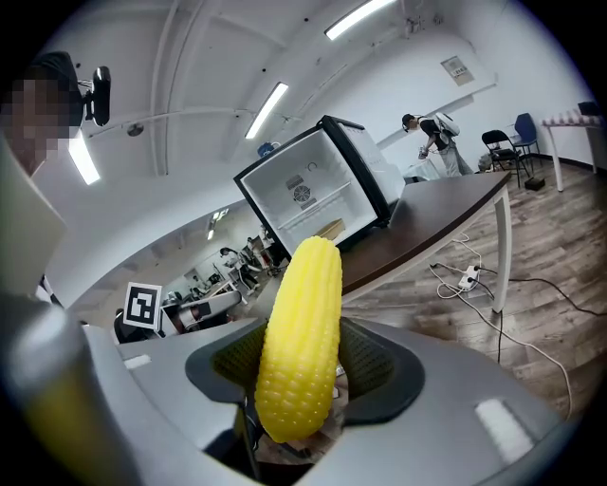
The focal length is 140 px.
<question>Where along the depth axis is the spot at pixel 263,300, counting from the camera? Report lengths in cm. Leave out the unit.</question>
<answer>65.8</answer>
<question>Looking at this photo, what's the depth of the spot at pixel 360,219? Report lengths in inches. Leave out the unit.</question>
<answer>24.6</answer>
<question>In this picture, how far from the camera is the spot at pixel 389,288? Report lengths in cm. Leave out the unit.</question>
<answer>125.1</answer>
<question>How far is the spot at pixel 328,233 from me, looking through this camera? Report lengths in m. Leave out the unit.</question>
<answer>0.602</answer>
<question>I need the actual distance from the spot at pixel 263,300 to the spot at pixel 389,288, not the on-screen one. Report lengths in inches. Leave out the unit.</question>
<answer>47.5</answer>
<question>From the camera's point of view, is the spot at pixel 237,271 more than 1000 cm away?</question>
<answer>No.</answer>
